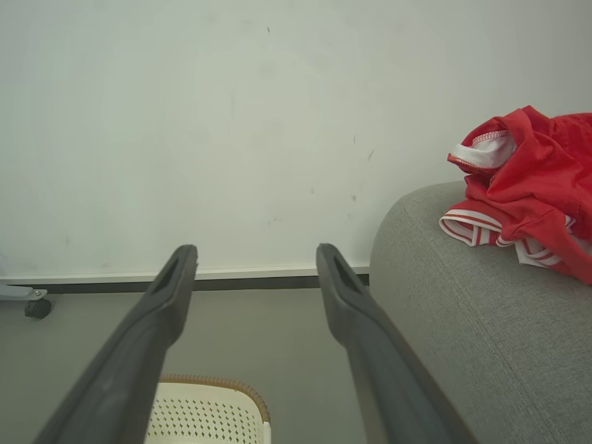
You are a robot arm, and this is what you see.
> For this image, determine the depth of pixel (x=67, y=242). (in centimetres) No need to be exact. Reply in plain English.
From the viewpoint of this photo, pixel (x=67, y=242) is 75 centimeters away.
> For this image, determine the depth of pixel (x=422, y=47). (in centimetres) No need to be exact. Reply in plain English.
From the viewpoint of this photo, pixel (x=422, y=47) is 55 centimeters away.
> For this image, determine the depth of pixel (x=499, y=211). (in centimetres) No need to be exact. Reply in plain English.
From the viewpoint of this photo, pixel (x=499, y=211) is 31 centimeters away.
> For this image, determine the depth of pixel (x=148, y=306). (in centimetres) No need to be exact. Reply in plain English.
From the viewpoint of this photo, pixel (x=148, y=306) is 8 centimeters away.
